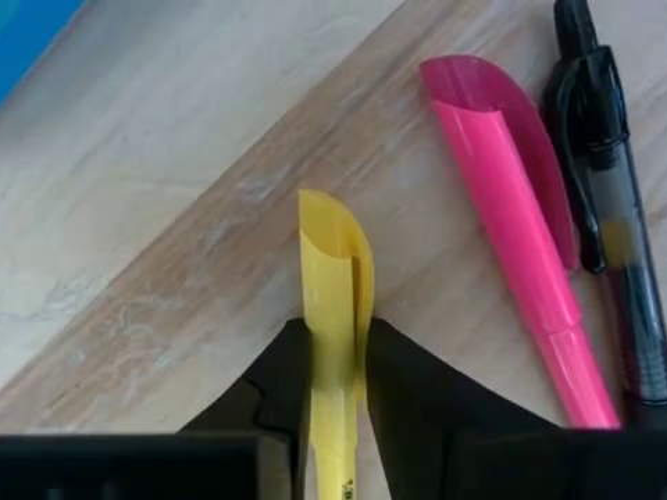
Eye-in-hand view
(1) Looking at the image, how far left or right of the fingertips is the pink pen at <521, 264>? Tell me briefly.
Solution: Roughly 3.5 centimetres right.
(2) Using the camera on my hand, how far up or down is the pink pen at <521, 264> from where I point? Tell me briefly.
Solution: 2.4 centimetres up in the tool frame.
